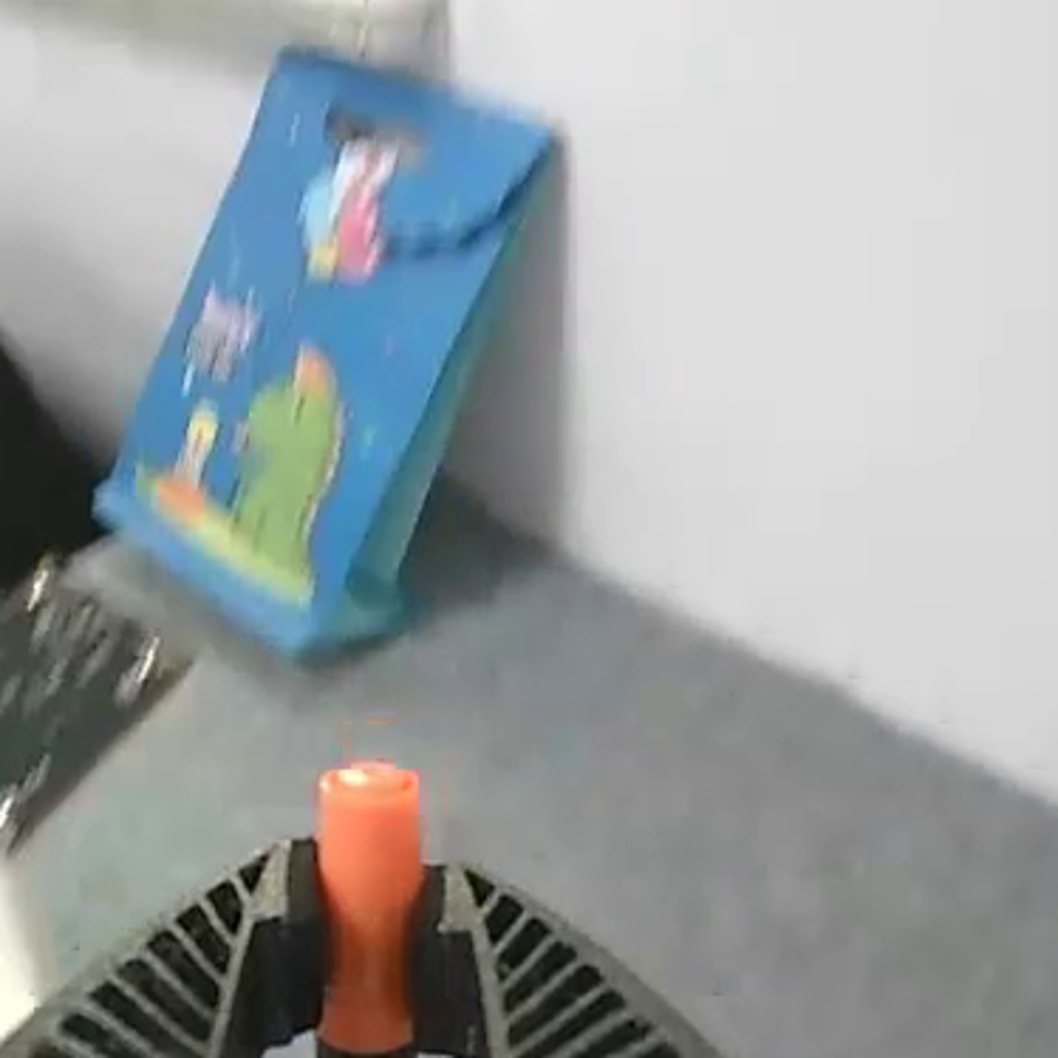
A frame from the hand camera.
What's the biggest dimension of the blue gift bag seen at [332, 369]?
approximately 0.280 meters

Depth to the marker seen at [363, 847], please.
approximately 0.120 meters

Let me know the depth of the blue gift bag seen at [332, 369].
approximately 0.639 meters

